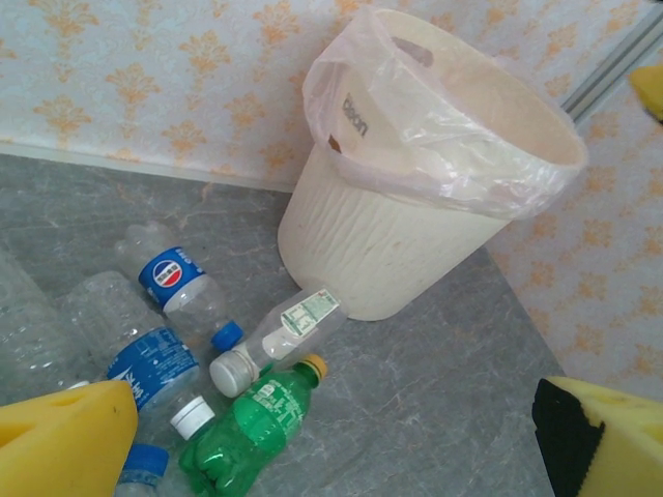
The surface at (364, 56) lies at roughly 0.344 metres from the camera.
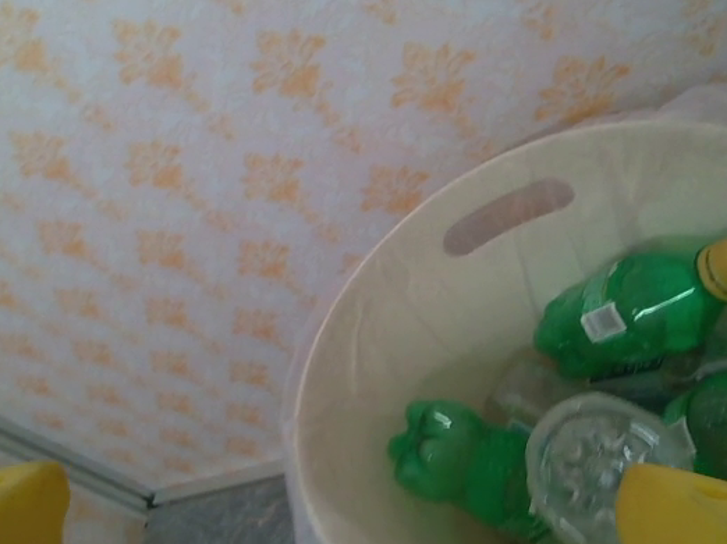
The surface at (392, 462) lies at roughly 0.342 metres from the camera.
